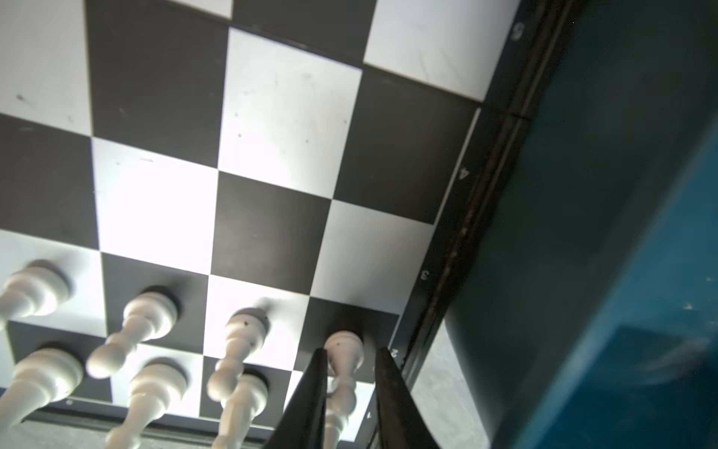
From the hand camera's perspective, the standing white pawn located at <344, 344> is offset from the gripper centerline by 0.6 cm up.
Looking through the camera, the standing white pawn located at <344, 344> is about 9.3 cm away.
